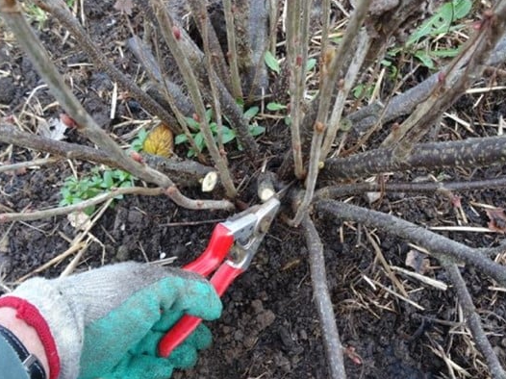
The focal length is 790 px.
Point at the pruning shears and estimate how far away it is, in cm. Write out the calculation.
Pixel: (225, 260)
Endpoints: (160, 354), (275, 194)
Size in pixels = √((275 - 160)² + (354 - 194)²) = 197 px
True size ≈ 19.9 cm
Depth = focal length × true size / size in pixels = 790 × 19.9 / 197 = 79.8 cm
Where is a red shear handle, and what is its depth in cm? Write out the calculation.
Pixel: (192, 320)
Endpoints: (160, 355), (233, 266)
Size in pixels = √((233 - 160)² + (355 - 266)²) = 115 px
True size ≈ 11.7 cm
Depth = focal length × true size / size in pixels = 790 × 11.7 / 115 = 80.4 cm
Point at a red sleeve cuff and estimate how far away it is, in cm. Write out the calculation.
Pixel: (37, 326)
Endpoints: (12, 296), (59, 374)
Size in pixels = √((59 - 12)² + (374 - 296)²) = 91 px
True size ≈ 8.3 cm
Depth = focal length × true size / size in pixels = 790 × 8.3 / 91 = 72.1 cm
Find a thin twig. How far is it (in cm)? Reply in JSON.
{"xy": [420, 239], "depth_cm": 73.4}
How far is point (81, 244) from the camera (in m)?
0.908
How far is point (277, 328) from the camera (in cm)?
86.5
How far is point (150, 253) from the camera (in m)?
0.893
